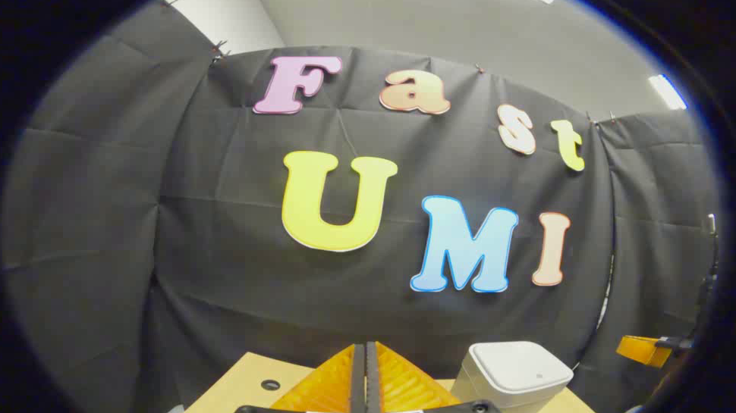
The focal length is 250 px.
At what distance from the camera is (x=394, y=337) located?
61.9cm

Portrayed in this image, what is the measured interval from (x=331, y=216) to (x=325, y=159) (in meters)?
0.20

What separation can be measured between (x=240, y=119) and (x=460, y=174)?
767mm

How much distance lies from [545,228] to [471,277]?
0.31 meters

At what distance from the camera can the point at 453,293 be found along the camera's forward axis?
0.65 meters

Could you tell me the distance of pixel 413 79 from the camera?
74.2 cm

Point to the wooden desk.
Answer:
[225,406]

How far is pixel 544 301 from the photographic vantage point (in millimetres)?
632

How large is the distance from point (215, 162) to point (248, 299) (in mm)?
530

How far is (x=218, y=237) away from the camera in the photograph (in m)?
0.66

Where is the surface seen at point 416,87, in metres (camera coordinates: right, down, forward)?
(0.167, -0.471, 0.735)

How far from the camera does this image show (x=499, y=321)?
2.060ft

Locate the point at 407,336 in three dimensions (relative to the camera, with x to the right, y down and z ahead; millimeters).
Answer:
(123, 434, 620)

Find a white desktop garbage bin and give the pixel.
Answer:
(514, 380)

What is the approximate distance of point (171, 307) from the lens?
60.2 centimetres

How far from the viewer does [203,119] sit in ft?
2.41
